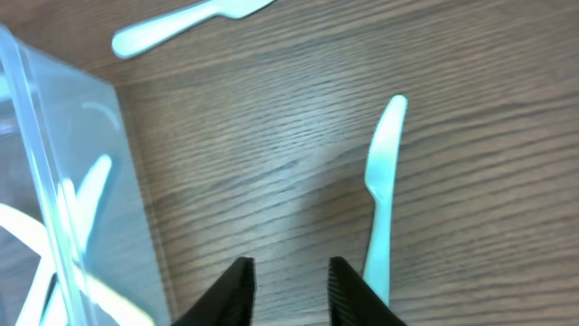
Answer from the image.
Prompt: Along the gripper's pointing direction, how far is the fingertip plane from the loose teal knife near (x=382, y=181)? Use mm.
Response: About 127 mm along the axis.

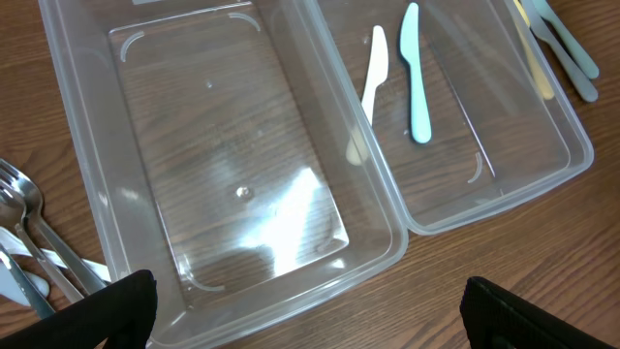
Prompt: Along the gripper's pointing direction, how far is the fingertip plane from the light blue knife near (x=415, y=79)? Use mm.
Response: About 302 mm along the axis.

